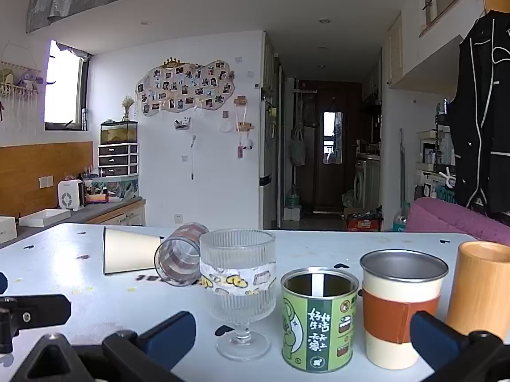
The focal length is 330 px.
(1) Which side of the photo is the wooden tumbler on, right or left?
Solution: Right.
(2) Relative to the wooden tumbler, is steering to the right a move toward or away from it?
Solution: Toward.
